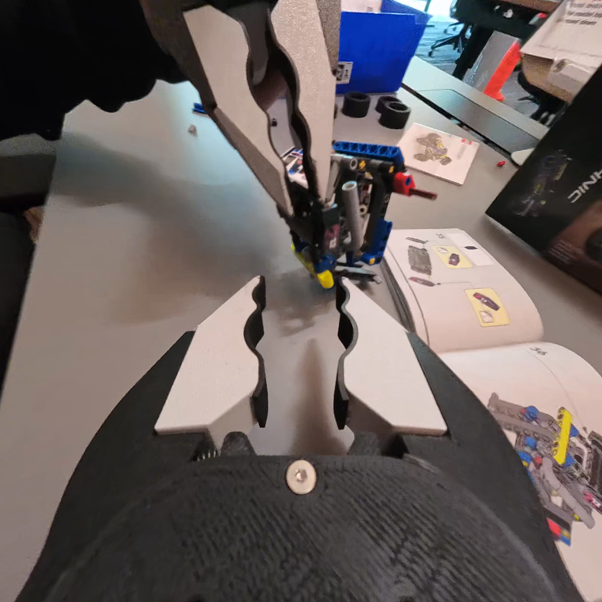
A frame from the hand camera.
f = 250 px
- How much farther away does the blue bin at 374,45 sit than the black product box at 553,195?
- About 18.6 centimetres.
- Depth difference? the grey table at 146,260 vs. pixel 324,82.
- About 8.4 centimetres.
- What is the distance between the camera and the open instruction booklet at 456,293?
- About 20.4 centimetres.
- What's the distance between the blue bin at 374,45 and pixel 28,270?
- About 56.8 centimetres.
- Report the depth value at pixel 251,226.
- About 25.0 centimetres.
- Tell me which of pixel 28,270 and pixel 423,128 is more distant from the lens.
- Pixel 423,128.
- Could you check which is nearer to the camera, pixel 308,396 or pixel 542,330?
- Pixel 308,396.
- dist the open instruction booklet at 456,293 to the grey table at 146,260?
- About 25.9 centimetres.
